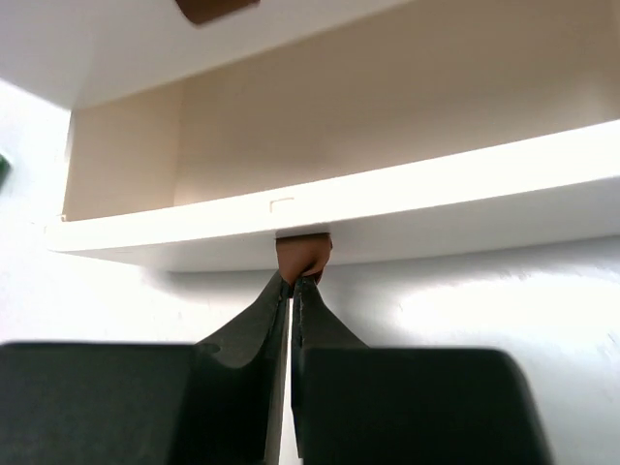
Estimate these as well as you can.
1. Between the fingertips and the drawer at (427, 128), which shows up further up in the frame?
The drawer at (427, 128).
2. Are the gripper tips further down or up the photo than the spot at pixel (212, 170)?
Down.
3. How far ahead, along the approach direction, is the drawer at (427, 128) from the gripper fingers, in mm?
~76mm.
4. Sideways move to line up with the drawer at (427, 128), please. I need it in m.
Right by 0.063m.
